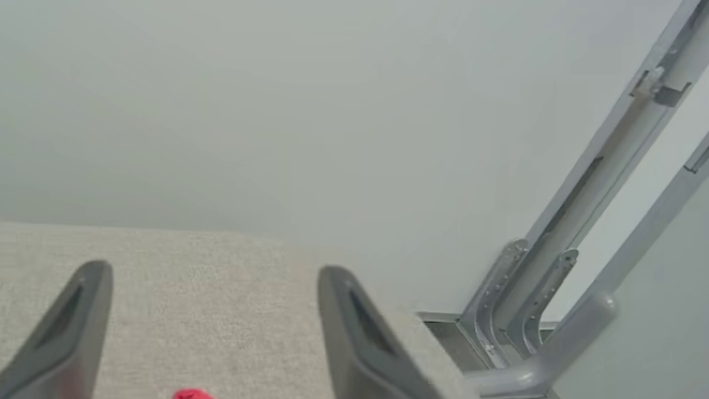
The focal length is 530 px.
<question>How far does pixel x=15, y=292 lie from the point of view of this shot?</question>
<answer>Somewhere near 24.8 cm.</answer>
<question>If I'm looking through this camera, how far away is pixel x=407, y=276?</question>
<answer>85.1 cm from the camera.</answer>
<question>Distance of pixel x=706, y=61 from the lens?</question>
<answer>Around 80.6 cm.</answer>
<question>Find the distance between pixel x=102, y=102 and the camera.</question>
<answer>About 52.8 cm.</answer>
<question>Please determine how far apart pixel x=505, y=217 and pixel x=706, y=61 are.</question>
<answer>Just about 30.6 cm.</answer>
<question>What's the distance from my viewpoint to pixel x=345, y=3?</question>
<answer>The camera is 59.4 cm from pixel x=345, y=3.</answer>
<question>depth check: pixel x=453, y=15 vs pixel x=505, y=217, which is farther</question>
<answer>Pixel x=505, y=217 sits farther back.</answer>
